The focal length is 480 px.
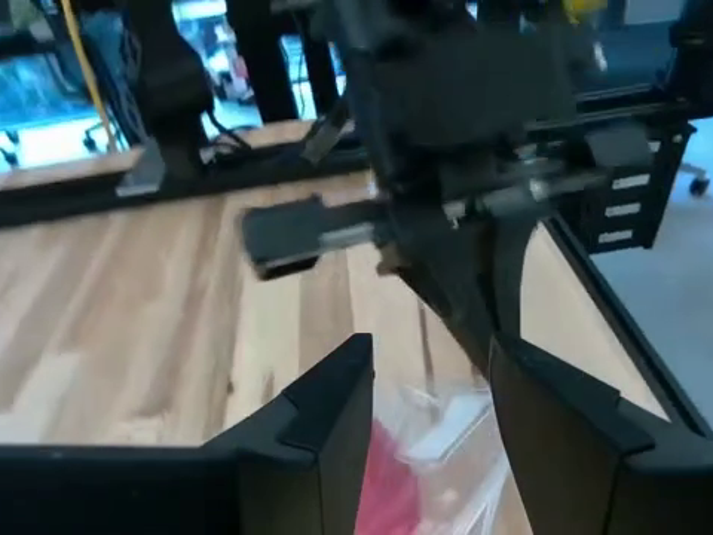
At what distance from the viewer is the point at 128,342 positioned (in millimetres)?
409

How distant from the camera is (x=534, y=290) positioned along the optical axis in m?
0.381

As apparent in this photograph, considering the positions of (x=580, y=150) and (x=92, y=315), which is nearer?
(x=580, y=150)

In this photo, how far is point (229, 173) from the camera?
22.65 inches

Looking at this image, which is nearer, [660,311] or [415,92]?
[415,92]

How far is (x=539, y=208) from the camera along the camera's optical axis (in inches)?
7.92

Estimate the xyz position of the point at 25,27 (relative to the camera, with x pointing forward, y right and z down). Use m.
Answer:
(1.557, -1.048, -0.762)

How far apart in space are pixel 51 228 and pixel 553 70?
0.601 meters

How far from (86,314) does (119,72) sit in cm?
24.3

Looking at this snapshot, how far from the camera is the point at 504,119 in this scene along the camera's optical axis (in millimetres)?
158

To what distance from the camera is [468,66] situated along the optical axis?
6.12 inches

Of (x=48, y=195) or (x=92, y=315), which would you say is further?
(x=48, y=195)

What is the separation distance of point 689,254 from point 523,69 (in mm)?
1685

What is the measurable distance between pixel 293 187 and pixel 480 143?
42.1 cm

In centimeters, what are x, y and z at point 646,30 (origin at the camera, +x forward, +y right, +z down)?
(152.0, 94.5, -77.1)

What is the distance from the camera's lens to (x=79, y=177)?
64.3 centimetres

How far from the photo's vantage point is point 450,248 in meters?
0.195

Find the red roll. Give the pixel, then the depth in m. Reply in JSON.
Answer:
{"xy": [392, 476], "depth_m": 0.280}
